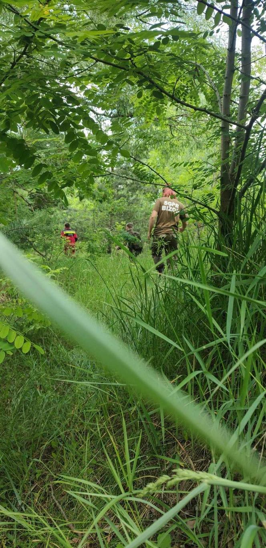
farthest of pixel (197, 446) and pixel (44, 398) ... pixel (44, 398)
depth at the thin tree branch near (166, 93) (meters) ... 3.91
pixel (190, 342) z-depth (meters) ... 3.69
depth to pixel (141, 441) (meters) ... 3.64
